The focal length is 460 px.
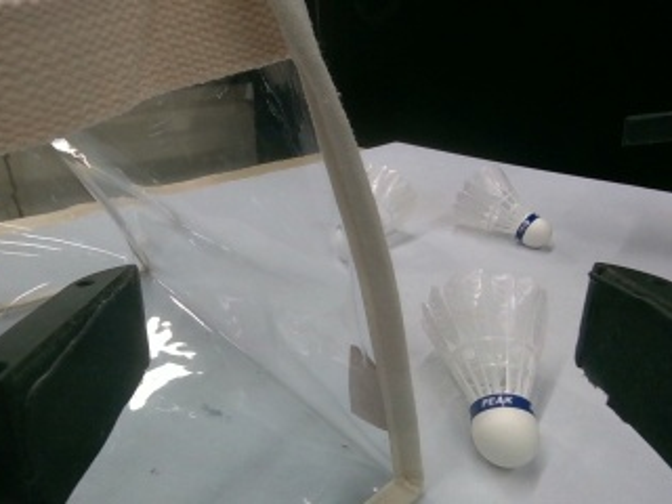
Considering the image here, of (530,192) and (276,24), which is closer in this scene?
(276,24)

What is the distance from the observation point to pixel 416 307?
0.994 ft

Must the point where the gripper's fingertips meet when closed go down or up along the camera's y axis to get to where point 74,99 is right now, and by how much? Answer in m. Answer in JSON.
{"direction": "up", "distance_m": 0.038}

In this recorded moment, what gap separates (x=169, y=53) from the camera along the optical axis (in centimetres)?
10.7

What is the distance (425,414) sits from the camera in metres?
0.217

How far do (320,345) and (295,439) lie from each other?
0.230 feet

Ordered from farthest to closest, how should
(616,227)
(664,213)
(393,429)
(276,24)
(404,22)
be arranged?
(404,22)
(664,213)
(616,227)
(393,429)
(276,24)

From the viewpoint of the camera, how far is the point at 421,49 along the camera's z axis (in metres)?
1.035

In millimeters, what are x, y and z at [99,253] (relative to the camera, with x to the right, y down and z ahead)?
(-187, 1, 351)

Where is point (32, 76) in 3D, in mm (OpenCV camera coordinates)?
(-57, -33, 83)

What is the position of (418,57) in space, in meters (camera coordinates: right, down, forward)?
(0.188, -0.443, 1.047)

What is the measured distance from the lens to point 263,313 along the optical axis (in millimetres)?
286

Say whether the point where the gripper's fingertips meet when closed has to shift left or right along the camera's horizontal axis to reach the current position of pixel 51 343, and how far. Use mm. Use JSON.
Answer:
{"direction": "left", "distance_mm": 44}

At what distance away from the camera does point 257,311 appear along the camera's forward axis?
28.7cm

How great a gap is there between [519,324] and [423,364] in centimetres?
6.0

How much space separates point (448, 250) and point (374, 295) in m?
0.260

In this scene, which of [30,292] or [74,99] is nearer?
[74,99]

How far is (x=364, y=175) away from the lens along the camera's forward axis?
12.1 cm

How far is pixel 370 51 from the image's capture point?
3.793 feet

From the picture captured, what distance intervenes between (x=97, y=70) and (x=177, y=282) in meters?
0.231

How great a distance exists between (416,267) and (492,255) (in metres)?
0.071

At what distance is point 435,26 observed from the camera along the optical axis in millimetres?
994

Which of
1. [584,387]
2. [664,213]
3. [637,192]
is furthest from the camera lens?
[637,192]

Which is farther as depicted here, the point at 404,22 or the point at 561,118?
the point at 404,22

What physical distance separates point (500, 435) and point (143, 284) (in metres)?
0.242

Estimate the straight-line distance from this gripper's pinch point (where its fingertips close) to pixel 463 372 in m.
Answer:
0.120

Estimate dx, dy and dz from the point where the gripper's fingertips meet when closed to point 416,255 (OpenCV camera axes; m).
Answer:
(0.061, -0.005, 0.260)
